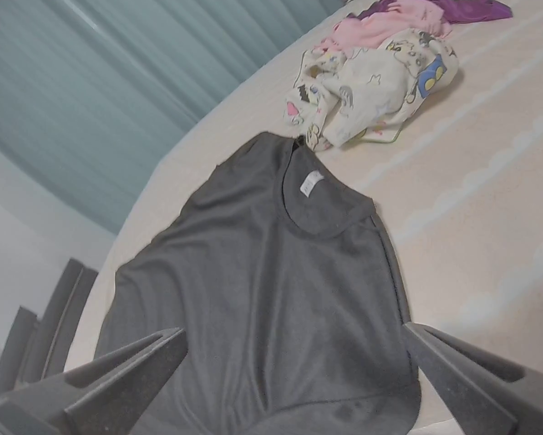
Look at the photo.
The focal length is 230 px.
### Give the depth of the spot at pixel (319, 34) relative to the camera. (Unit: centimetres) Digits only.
79.8

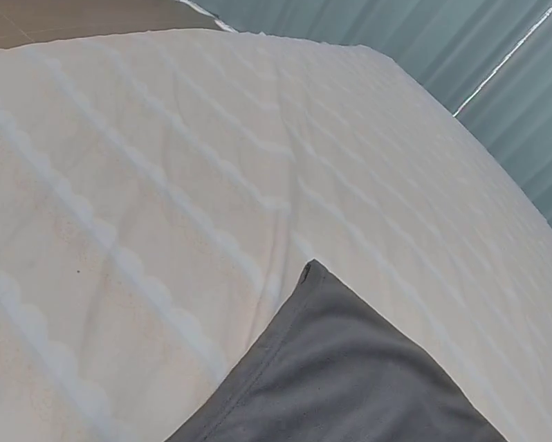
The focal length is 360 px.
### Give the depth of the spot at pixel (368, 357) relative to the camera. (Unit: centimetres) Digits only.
26.9

